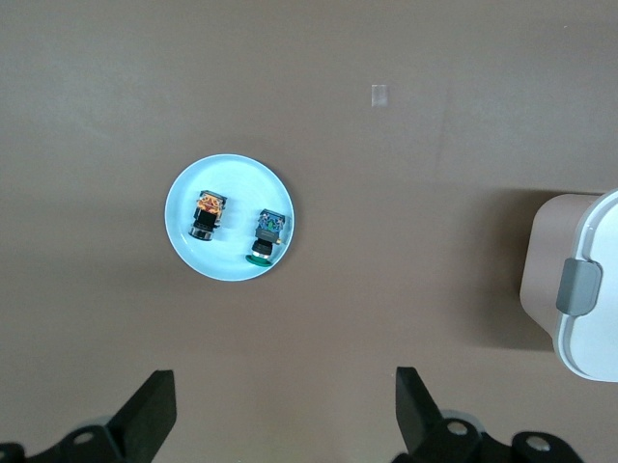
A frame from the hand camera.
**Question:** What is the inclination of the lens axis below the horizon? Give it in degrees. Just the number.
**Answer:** 79

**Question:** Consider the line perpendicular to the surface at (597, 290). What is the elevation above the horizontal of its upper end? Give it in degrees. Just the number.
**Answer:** 81

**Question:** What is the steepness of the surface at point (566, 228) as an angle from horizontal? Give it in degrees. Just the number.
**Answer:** 76

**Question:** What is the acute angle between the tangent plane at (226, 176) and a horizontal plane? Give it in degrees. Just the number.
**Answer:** 2

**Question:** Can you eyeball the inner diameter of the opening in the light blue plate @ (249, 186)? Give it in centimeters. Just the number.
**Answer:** 18

